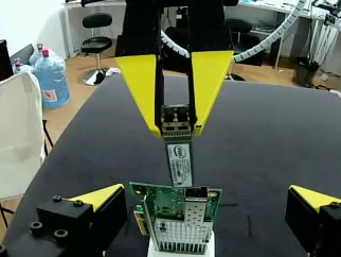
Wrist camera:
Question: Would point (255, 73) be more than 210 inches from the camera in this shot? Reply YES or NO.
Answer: NO

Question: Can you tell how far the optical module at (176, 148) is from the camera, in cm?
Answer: 14 centimeters

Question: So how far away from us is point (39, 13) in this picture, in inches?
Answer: 75 inches

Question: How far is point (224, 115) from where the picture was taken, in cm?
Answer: 46 centimeters

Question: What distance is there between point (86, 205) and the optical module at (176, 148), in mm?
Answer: 69 millimeters

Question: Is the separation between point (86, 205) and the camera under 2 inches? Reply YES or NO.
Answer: NO

